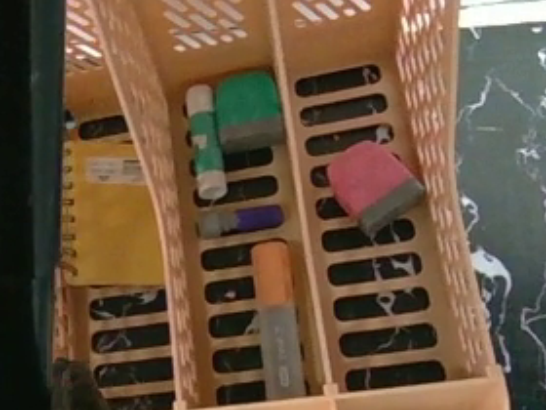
Question: need distance the spot at pixel (433, 287) to the spot at pixel (194, 325)
I need it in inches. Tell me briefly.
Answer: Close to 5.9 in.

Question: For this image, determine the depth of the spot at pixel (433, 287). I need it in inches. Tell me briefly.
Answer: The depth is 22.1 in.

Question: What distance separates the spot at pixel (385, 40) from the spot at pixel (233, 395)? I need it in inches. Tell me briefly.
Answer: About 10.3 in apart.

Question: How far from the camera would you say the spot at pixel (472, 289) is? I need it in inches. Tell me briefly.
Answer: Somewhere near 18.7 in.

